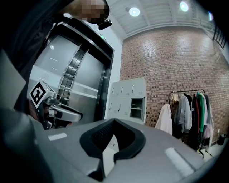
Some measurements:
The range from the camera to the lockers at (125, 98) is 1.24 m.
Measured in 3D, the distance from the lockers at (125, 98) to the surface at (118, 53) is 2.25 m.
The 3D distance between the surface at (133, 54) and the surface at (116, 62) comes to 0.90 m.
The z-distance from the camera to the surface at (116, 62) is 2.02 m.
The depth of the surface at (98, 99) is 1.48 m.
